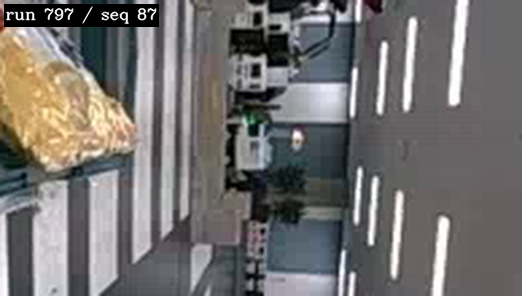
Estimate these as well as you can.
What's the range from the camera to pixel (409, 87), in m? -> 8.51
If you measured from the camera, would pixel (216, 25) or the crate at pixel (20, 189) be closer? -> crate at pixel (20, 189)
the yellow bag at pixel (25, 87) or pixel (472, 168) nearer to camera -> yellow bag at pixel (25, 87)
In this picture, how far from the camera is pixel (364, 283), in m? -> 11.03
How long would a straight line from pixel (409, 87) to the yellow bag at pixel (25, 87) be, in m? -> 8.51
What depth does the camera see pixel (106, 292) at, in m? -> 3.40
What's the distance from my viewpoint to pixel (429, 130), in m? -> 7.46
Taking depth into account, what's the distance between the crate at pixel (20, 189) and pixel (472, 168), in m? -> 5.77
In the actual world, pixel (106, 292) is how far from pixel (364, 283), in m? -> 8.29
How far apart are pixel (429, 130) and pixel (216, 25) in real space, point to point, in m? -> 2.83
